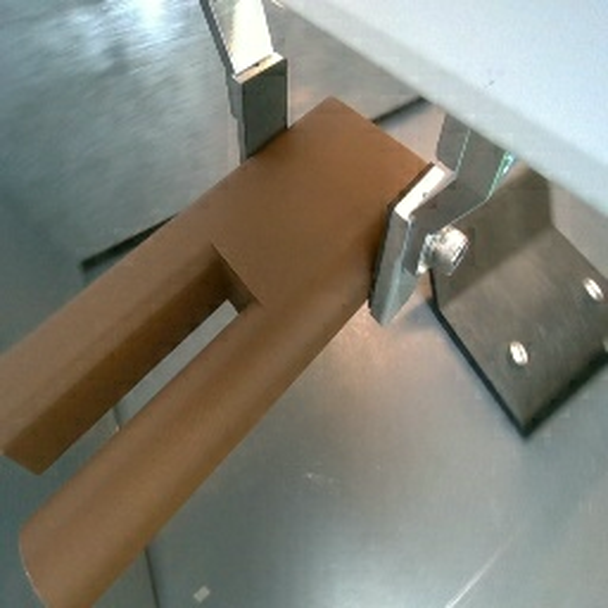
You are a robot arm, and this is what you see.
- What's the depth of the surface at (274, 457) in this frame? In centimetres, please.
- 21.2 centimetres
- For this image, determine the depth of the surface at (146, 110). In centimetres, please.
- 26.8 centimetres
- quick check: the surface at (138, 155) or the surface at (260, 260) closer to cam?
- the surface at (260, 260)
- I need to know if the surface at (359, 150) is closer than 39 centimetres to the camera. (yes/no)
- yes
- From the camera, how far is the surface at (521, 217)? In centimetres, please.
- 26.8 centimetres
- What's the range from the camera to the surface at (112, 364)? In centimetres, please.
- 12.6 centimetres
